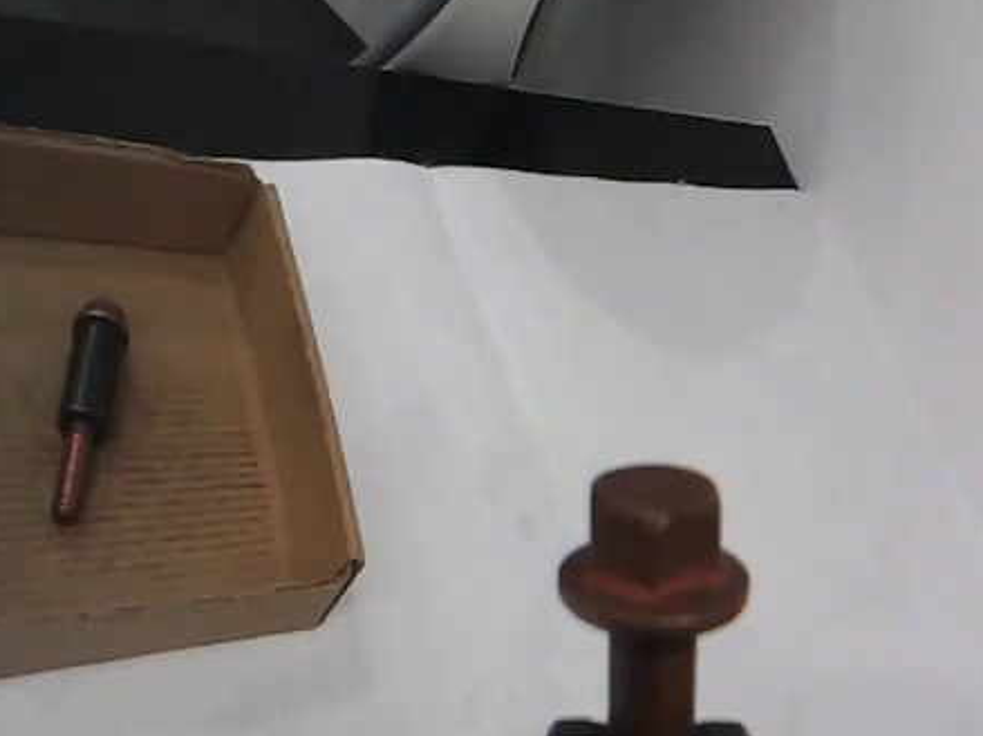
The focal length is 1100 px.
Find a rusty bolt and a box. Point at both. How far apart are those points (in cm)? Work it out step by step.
Rusty bolt: at (654, 573), depth ≈ 9.8 cm
Box: at (303, 356), depth ≈ 36.7 cm
Offset in the image plane ≈ 12.2 cm
Depth offset = 36.7 - 9.8 = 26.9 cm
Total distance = √(offset in the image plane² + depth offset²) = √(12.2² + 26.9²) = 29.5 cm
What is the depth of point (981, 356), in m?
0.561
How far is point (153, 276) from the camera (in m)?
0.388
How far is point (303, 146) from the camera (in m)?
0.461
